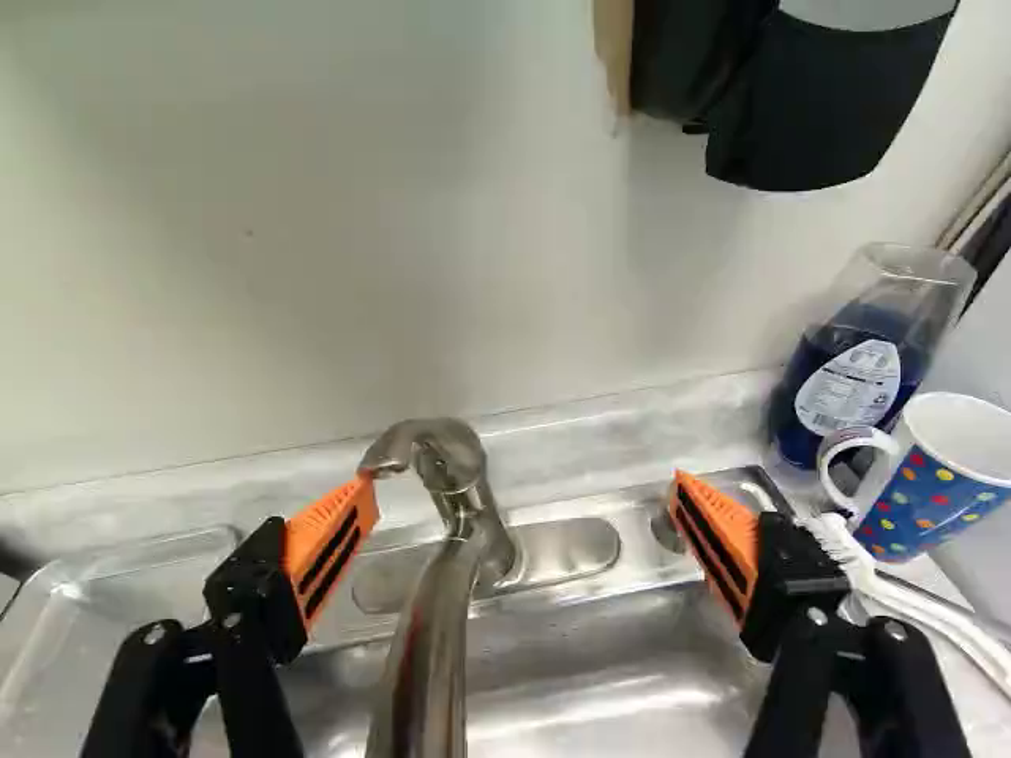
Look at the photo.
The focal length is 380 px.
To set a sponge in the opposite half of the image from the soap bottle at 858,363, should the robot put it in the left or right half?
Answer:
Left.
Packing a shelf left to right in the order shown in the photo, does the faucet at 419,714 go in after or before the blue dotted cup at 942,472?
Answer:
Before.
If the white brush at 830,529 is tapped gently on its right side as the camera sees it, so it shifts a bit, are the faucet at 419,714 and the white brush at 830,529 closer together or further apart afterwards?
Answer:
Closer together.
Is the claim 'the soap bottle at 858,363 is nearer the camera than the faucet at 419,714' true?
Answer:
No.
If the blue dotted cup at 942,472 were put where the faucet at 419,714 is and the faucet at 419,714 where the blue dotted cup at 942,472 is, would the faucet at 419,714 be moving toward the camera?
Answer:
No.
